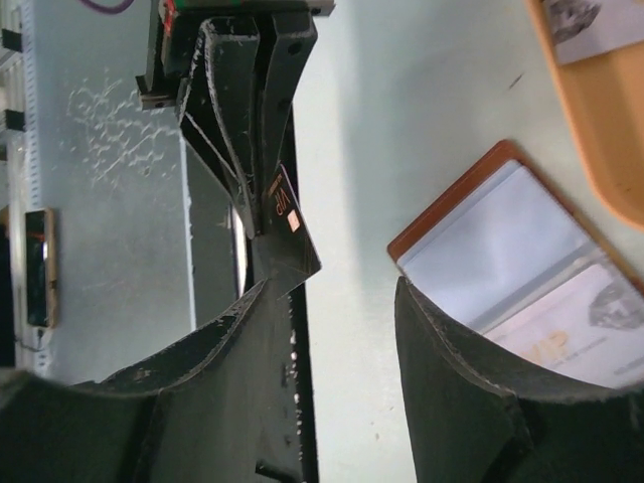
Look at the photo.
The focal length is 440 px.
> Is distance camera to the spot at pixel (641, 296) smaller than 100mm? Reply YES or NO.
NO.
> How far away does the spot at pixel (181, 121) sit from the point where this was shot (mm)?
248
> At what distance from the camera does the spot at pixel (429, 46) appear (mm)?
278
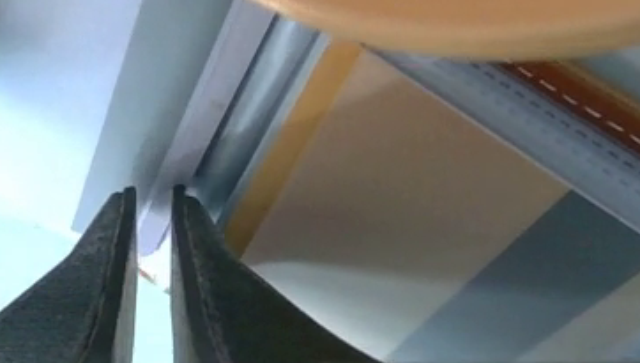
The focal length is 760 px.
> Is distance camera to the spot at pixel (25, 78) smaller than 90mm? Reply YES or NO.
NO.
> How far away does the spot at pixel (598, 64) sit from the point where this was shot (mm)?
102
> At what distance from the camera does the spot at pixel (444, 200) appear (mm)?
112
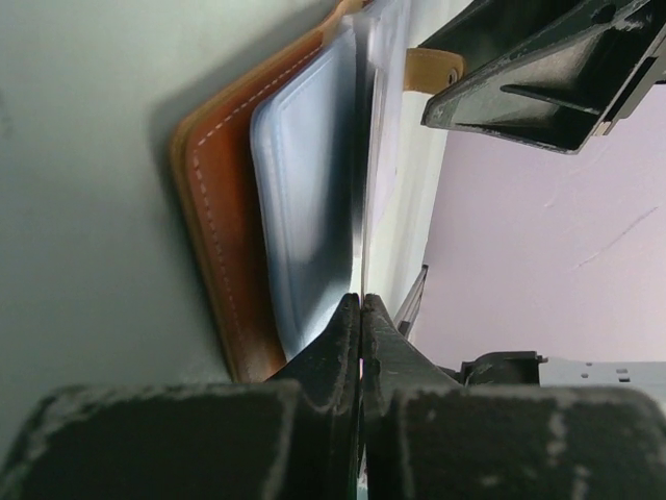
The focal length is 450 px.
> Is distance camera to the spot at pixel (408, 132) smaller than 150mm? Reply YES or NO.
NO.
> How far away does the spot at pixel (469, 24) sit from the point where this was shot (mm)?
213
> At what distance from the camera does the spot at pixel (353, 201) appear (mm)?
161
